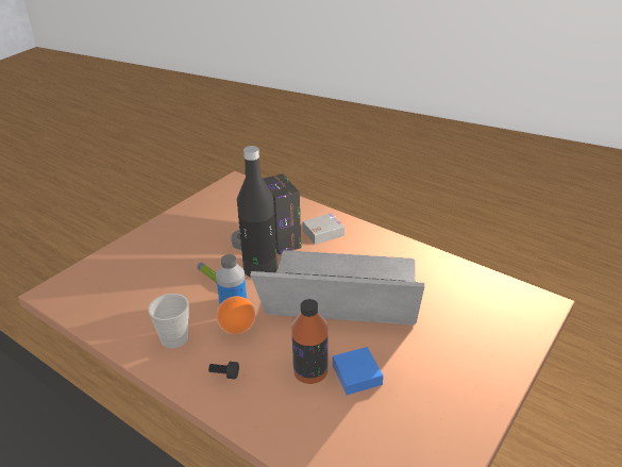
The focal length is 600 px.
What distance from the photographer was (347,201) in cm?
275.6

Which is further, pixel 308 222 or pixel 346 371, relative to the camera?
pixel 308 222

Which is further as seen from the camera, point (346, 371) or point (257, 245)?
point (257, 245)

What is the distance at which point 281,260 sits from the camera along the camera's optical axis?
1.377m

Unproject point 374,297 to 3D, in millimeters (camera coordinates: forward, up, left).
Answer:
(1107, -117, -117)

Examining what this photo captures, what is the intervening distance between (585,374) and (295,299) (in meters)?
1.206

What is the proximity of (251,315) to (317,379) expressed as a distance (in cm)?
18.4

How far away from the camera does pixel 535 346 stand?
115.9cm

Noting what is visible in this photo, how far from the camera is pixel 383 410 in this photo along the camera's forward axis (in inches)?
41.24

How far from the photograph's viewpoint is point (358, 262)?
136.5 cm

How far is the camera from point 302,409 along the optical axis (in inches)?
41.50

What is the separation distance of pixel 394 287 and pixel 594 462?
1012mm

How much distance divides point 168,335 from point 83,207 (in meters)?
1.793

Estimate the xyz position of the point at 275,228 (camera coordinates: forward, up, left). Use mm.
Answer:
(1376, 12, 80)

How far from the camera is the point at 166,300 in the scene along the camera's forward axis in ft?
3.876

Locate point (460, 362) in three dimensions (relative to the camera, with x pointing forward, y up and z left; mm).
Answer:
(1131, -242, -282)

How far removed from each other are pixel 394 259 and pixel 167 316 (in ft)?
1.685

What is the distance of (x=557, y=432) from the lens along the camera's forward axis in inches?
67.97

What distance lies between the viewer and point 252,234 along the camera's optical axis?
127.5 cm

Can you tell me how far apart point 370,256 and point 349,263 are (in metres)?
0.055

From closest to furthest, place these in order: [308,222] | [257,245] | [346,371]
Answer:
[346,371], [257,245], [308,222]

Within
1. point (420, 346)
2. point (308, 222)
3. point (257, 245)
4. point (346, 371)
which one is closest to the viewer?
point (346, 371)
